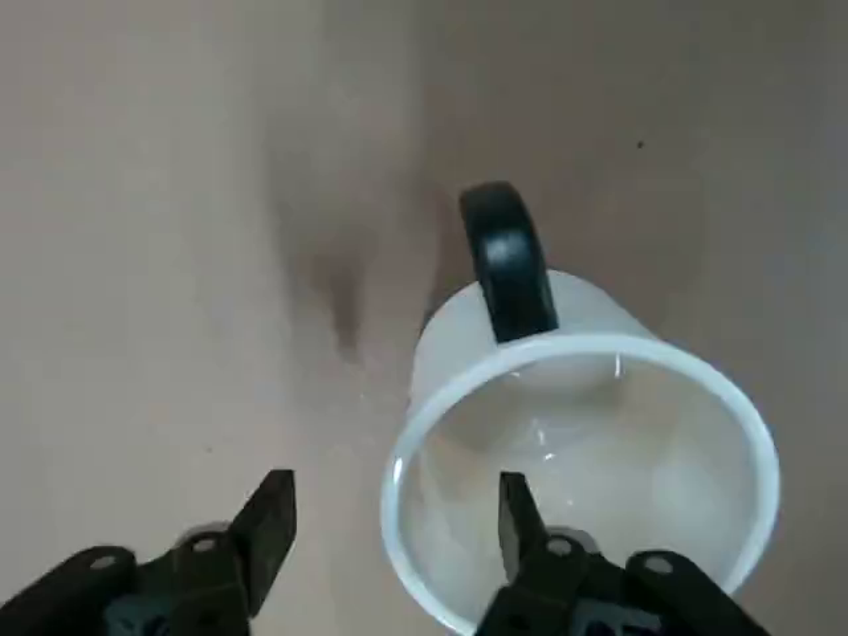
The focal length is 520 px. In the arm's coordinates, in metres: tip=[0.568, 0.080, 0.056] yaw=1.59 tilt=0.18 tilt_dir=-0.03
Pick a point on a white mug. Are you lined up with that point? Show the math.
White mug: at (583, 451)
Spot straight below the gripper: (399, 492)
Offset right in the image ~ 0.072 m
Offset up in the image ~ -0.018 m, after correcting for the viewing angle (in raw pixels, the point is above the landing spot)
Image right, in the arm's axes = (cos(yaw), sin(yaw)) = (cos(1.59), sin(1.59)) = (-0.019, 1.000)
Image up, in the arm's axes = (-sin(yaw), cos(yaw)) = (-1.000, -0.019)
Move = offset right * image right + offset up * image up = 0.072 * (-0.019, 1.000) + (-0.018) * (-1.000, -0.019) = (0.017, 0.072) m
Goal = tip + move = (0.568, 0.080) + (0.017, 0.072) = (0.585, 0.152) m
Length of the move = sqrt(0.017**2 + 0.072**2) = 0.074 m
Lined up (within 0.02 m)? 0.074 >= 0.02, so no
